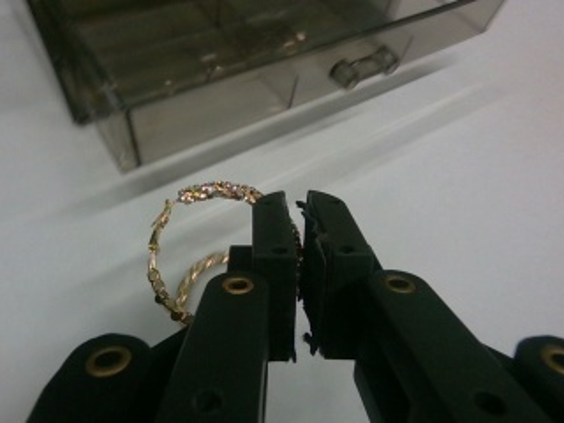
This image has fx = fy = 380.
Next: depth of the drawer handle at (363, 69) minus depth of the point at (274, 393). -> approximately 3.8 cm
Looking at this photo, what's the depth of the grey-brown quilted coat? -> no grey-brown quilted coat visible
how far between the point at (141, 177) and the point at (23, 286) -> approximately 7.0 cm
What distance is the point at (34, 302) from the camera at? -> approximately 14.6 cm
